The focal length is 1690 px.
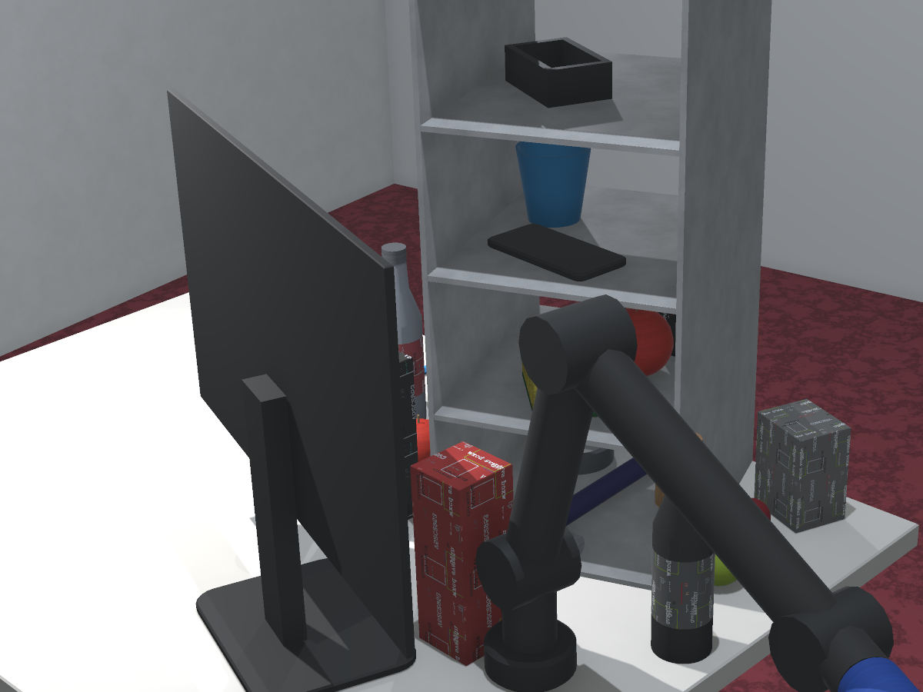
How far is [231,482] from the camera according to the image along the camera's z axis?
2000 millimetres

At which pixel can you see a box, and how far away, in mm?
[450, 541], 1599 mm

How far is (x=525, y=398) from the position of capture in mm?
1806

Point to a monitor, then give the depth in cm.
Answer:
[302,417], 153.9 cm

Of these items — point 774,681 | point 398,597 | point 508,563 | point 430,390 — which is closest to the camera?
point 398,597

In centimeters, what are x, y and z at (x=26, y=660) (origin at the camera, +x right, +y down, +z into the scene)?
(-43.3, 31.3, 168.0)

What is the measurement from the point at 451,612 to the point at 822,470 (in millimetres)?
463

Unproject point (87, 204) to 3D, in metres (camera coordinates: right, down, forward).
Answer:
(-1.037, -0.393, 4.678)

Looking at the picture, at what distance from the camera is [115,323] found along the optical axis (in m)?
2.446

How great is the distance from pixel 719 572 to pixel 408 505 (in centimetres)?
36.9

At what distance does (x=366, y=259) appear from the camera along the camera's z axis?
1.296m

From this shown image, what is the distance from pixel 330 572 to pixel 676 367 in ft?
1.438

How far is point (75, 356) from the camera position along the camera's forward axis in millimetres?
2345

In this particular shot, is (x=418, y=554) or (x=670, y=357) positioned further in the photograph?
(x=670, y=357)

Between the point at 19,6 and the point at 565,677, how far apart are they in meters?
3.230

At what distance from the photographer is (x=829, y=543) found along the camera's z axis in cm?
182.9

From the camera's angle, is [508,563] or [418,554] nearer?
[508,563]

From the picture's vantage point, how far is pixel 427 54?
1640 millimetres

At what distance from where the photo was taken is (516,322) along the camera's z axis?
1.971m
